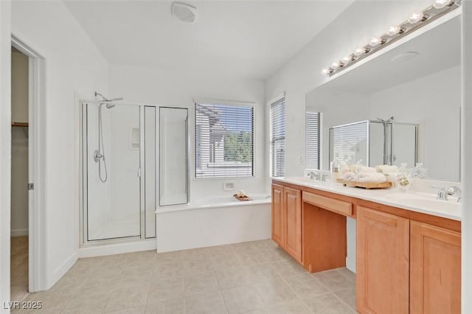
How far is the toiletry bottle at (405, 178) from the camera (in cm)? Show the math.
Endpoints: (404, 163), (404, 189)
Physical size ~ 20.0 cm
Apparent size = 189 - 163 = 26 px
Focal length ~ 200 px
Depth = focal length * physical size / apparent size = 200 * 20.0 / 26 = 153.8 cm
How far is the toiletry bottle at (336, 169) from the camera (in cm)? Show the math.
Endpoints: (334, 157), (336, 181)
Physical size ~ 25.0 cm
Apparent size = sqrt((336 - 334)**2 + (181 - 157)**2) = 24 px
Depth = focal length * physical size / apparent size = 200 * 25.0 / 24 = 208.3 cm
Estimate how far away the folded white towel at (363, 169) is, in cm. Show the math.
Endpoints: (353, 170), (376, 169)
Physical size ~ 20.1 cm
Apparent size = sqrt((376 - 353)**2 + (170 - 169)**2) = 23 px
Depth = focal length * physical size / apparent size = 200 * 20.1 / 23 = 174.8 cm
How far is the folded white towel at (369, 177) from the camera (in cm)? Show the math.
Endpoints: (356, 176), (386, 178)
Physical size ~ 24.4 cm
Apparent size = sqrt((386 - 356)**2 + (178 - 176)**2) = 30 px
Depth = focal length * physical size / apparent size = 200 * 24.4 / 30 = 162.7 cm
